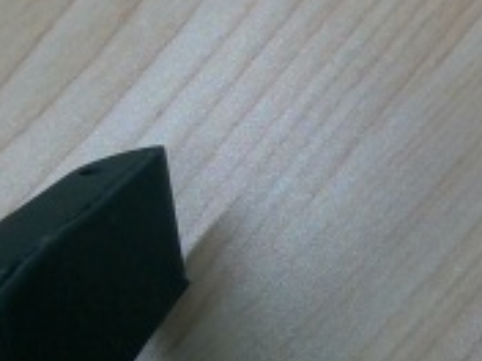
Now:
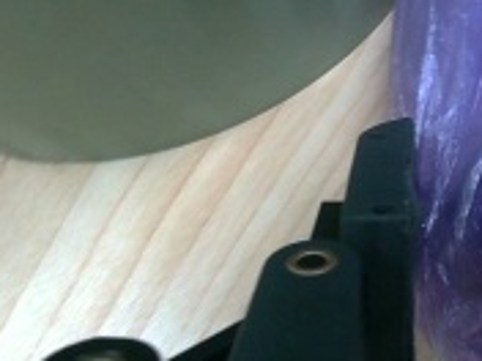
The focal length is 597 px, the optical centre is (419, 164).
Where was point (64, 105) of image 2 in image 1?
out of view
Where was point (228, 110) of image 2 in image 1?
out of view
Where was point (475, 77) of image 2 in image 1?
out of view
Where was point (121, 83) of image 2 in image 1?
out of view
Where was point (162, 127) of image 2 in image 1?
out of view
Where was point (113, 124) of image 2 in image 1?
out of view
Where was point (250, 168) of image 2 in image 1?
out of view
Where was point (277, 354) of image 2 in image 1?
on the gripper
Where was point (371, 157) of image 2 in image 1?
on the gripper
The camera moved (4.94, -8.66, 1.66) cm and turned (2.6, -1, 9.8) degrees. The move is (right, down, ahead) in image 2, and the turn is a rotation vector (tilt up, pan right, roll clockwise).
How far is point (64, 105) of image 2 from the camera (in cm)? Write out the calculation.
In image 1: out of view, so can't triangulate
Depth ≈ 11.2 cm
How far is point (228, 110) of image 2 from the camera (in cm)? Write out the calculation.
In image 1: out of view, so can't triangulate
Depth ≈ 13.0 cm
